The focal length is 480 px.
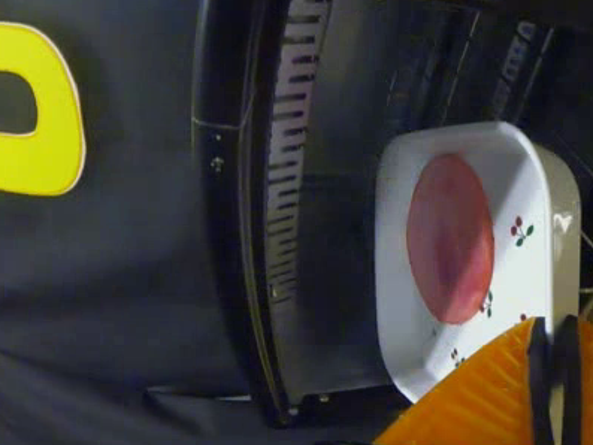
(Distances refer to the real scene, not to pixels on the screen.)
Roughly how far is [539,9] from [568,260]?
3.24 inches

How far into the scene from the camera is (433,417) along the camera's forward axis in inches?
4.00

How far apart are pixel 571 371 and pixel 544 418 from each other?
0.02 meters

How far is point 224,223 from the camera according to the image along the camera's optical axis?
15.4 cm

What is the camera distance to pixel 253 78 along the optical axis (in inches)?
4.51

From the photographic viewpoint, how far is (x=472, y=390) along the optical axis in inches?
4.29

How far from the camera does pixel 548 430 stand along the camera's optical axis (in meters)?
0.09

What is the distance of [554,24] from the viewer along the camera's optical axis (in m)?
0.10

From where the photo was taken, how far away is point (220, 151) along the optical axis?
13.1cm

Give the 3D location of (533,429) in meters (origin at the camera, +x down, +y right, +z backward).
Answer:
(0.054, 0.042, -0.087)

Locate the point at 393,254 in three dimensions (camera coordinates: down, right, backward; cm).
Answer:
(1.8, 4.9, -24.2)

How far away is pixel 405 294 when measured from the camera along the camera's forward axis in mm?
243

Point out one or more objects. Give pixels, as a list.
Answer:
- white dish [481,253]
